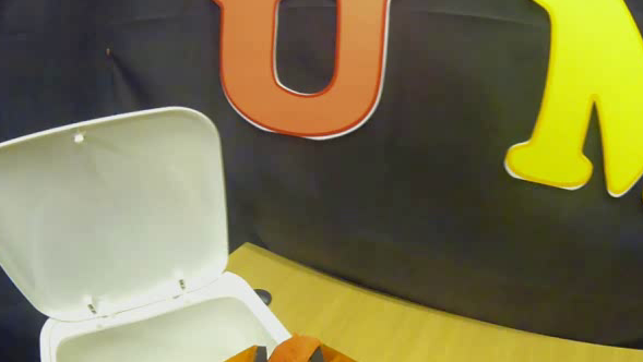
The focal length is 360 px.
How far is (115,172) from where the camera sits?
0.650ft

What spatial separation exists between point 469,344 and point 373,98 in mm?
472

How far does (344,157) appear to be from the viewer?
0.501m

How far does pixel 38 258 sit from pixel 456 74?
18.63 inches

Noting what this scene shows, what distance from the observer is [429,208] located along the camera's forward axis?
1.538 feet

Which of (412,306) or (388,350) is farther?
(412,306)

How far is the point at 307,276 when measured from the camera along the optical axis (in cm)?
66.6

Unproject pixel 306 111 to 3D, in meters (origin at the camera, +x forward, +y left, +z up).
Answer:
(0.498, 0.021, 0.114)

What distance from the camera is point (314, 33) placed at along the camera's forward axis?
17.85 inches

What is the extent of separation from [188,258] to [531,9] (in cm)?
48.3

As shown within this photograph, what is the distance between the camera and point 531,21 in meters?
0.324

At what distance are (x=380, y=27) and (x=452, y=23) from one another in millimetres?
95

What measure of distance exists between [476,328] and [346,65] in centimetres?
53.6

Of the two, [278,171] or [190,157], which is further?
[278,171]

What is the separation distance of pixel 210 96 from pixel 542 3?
53.1 centimetres

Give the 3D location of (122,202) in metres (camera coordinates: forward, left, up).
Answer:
(0.211, 0.135, -0.016)

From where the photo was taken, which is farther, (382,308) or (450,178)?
(382,308)

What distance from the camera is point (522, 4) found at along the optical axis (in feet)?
1.056

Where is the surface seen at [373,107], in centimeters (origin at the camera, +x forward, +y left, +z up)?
(45.6, -7.1, 11.1)

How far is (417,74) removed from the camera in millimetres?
416

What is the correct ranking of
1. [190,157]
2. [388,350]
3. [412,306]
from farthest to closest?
[412,306] > [388,350] > [190,157]

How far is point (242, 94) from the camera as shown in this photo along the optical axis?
532 millimetres

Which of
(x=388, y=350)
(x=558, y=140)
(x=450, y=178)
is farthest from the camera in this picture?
(x=388, y=350)
